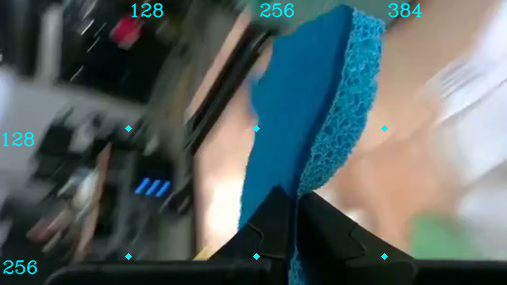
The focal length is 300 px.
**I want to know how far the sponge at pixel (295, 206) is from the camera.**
around 8.9 centimeters

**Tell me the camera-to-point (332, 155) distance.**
around 9.4 centimeters

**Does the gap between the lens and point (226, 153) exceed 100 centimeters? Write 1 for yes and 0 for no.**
0

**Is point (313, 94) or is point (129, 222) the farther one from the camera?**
point (129, 222)

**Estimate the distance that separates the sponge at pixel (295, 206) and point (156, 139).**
around 439.7 centimeters

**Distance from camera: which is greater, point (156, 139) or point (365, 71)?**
point (156, 139)

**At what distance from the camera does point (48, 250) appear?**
around 328.5 centimeters

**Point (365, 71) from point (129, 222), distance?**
around 364.3 centimeters

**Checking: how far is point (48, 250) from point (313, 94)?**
around 409.8 centimeters

